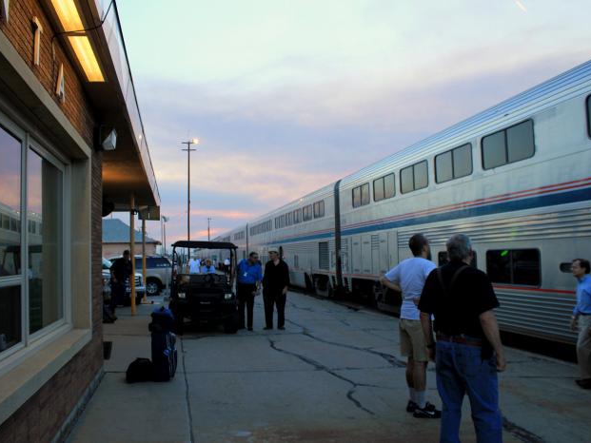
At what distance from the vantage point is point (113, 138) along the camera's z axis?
7.26m

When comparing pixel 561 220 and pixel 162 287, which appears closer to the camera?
pixel 561 220

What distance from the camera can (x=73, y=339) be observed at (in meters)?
5.60

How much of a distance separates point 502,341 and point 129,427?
753cm

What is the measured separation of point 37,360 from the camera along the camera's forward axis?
448cm

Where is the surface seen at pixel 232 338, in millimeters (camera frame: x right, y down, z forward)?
(-1210, 2266, 11292)

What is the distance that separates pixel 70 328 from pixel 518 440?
4558 mm

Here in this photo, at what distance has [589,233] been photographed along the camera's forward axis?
7998mm

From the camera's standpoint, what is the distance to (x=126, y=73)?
22.4 ft

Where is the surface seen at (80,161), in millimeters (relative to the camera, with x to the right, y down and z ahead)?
(-2398, -674, 6537)

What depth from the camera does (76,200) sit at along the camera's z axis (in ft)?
21.1

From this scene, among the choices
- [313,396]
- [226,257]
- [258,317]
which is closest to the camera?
[313,396]

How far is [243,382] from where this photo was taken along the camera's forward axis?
296 inches

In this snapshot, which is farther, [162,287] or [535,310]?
[162,287]

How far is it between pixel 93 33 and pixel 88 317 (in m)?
3.04

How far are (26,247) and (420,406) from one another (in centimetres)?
399

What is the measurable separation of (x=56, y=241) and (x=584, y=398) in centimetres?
602

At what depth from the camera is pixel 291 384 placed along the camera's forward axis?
7422 mm

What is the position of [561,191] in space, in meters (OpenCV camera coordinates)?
(3.87, -0.44, 8.54)

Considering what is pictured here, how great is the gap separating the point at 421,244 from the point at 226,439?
259 cm

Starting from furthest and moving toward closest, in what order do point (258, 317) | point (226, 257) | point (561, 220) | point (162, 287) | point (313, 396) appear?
point (226, 257), point (162, 287), point (258, 317), point (561, 220), point (313, 396)

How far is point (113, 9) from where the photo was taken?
5336 millimetres

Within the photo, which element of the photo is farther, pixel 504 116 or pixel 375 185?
pixel 375 185
